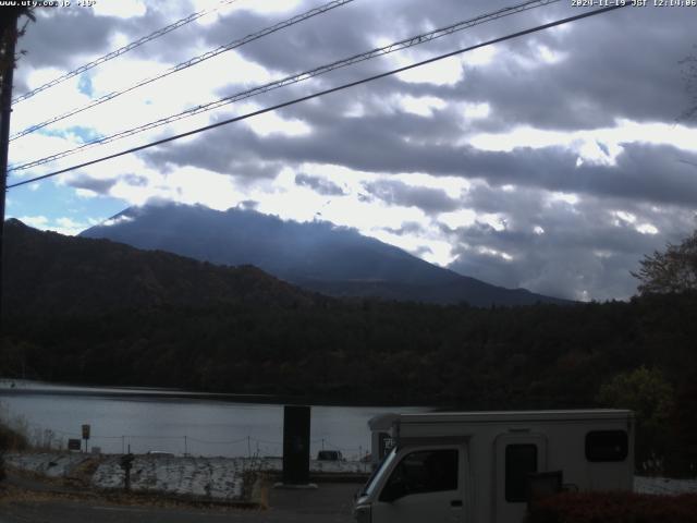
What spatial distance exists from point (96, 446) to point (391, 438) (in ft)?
114

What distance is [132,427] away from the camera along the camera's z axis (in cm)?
5328

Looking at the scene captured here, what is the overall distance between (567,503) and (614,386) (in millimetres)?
35893

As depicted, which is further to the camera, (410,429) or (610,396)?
(610,396)

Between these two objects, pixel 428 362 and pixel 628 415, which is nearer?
pixel 628 415

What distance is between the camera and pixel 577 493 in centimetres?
984

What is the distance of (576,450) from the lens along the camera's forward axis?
39.3 ft

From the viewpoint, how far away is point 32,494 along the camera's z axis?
811 inches

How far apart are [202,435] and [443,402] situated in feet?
48.7

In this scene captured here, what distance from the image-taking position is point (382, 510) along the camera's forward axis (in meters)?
11.4

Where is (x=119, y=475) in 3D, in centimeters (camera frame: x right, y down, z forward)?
(-620, 579, 2494)

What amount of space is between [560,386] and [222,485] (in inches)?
1063

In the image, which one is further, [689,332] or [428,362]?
[428,362]

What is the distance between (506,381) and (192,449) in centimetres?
1769

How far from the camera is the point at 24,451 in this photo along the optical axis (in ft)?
101

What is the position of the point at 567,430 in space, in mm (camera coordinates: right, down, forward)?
(2857, 2205, 12000)

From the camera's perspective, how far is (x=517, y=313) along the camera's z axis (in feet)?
234

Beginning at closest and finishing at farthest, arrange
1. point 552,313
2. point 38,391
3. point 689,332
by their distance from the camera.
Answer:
1. point 689,332
2. point 552,313
3. point 38,391

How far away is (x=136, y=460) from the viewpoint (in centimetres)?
2808

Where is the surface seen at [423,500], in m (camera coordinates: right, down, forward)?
(0.92, 2.96, 11.41)

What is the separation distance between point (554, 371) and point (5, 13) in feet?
143

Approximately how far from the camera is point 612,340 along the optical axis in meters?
53.7

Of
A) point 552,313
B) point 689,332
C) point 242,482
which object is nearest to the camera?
point 242,482
